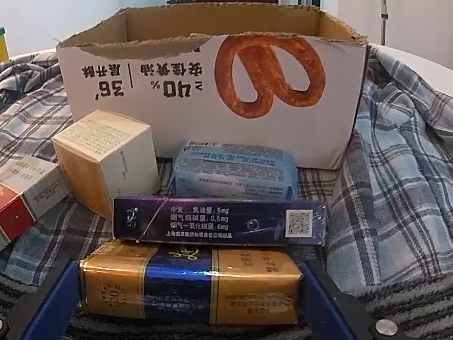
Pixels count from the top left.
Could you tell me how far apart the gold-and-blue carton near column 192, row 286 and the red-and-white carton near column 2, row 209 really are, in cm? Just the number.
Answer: 13.1
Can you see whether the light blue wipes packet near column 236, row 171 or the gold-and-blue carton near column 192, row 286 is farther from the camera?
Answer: light blue wipes packet
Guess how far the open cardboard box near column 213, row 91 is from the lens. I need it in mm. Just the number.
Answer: 196
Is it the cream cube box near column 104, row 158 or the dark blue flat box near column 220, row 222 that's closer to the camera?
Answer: dark blue flat box
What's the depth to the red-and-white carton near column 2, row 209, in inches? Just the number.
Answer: 6.6
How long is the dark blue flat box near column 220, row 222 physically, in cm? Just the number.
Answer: 9.5
